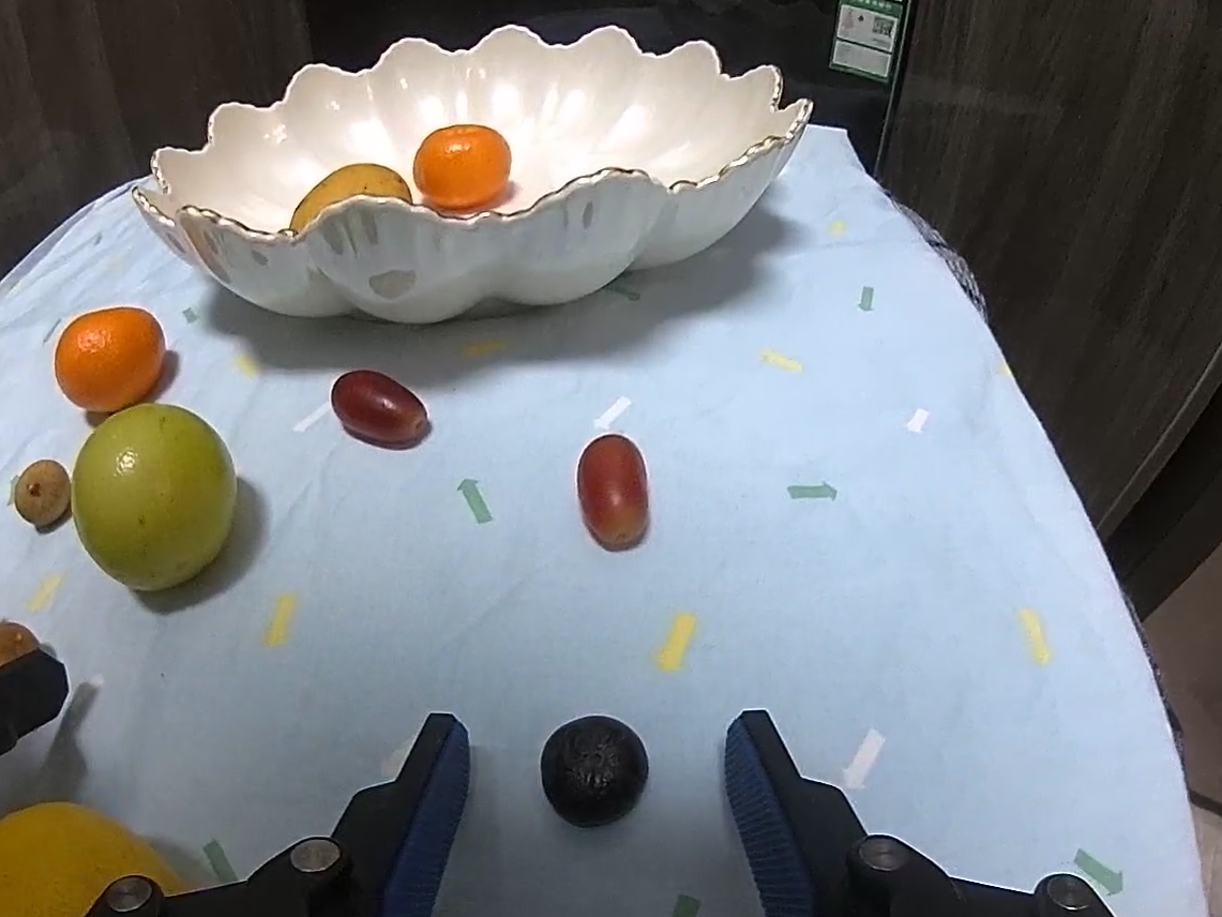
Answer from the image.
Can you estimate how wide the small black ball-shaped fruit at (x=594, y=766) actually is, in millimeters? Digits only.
21
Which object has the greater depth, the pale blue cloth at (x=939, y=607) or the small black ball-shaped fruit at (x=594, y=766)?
pale blue cloth
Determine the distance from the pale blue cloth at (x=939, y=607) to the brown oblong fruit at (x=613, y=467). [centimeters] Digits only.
9.0
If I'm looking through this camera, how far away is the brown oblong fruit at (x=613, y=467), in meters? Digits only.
0.162
